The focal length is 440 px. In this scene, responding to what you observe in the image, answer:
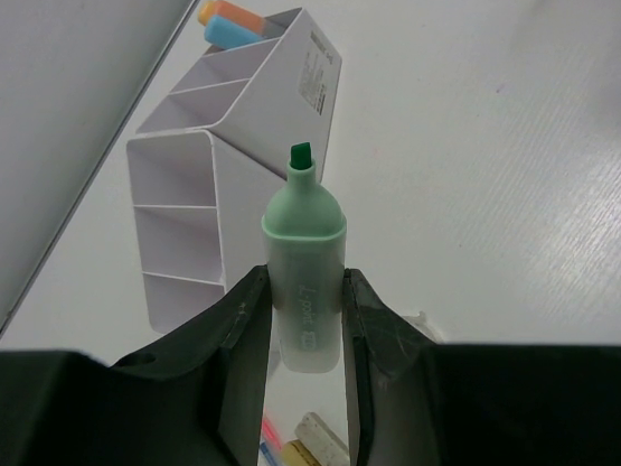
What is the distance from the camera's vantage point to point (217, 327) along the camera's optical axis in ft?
0.306

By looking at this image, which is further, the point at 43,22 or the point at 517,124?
the point at 43,22

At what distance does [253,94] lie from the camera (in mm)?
311

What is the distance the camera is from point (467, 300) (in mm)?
305

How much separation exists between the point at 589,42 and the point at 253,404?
34.1 cm

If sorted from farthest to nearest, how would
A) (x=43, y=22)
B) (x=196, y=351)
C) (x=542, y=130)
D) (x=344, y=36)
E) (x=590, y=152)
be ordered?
(x=43, y=22) > (x=344, y=36) > (x=542, y=130) > (x=590, y=152) > (x=196, y=351)

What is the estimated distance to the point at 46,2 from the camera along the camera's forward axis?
53.3 cm

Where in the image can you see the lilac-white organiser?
[209,178]

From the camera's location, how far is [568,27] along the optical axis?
1.029ft

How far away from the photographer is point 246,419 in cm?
9.8

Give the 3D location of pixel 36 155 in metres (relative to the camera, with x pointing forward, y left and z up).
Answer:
(0.609, 0.380, 0.108)

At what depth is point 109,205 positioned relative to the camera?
1.850ft

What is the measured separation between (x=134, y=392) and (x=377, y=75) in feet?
1.284

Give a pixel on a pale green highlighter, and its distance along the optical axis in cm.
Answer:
(303, 235), 12.0 cm

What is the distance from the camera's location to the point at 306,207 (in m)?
0.117

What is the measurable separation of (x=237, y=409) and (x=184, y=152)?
0.274 meters

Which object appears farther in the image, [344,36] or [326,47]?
[344,36]

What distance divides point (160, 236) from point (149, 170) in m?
0.054

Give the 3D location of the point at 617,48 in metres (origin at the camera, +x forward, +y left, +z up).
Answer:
(0.293, -0.213, 0.128)
